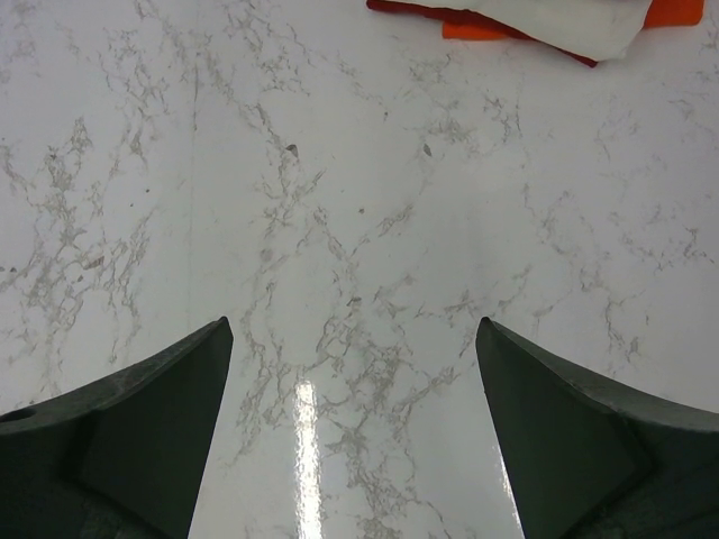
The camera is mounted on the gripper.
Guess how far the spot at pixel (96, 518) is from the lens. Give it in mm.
74
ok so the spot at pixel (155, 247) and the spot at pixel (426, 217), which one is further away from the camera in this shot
spot at pixel (155, 247)
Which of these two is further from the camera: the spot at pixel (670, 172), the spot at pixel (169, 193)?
spot at pixel (169, 193)
